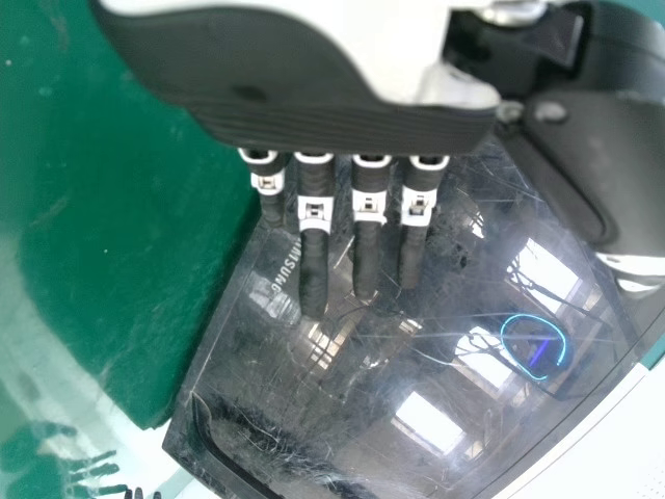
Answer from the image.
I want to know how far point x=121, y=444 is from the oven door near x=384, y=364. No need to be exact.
Around 24cm
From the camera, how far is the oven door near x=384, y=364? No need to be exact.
Around 26cm
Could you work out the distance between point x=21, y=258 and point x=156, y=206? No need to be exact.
Around 7cm
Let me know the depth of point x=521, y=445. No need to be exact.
Around 24cm
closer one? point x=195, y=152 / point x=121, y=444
Point x=195, y=152
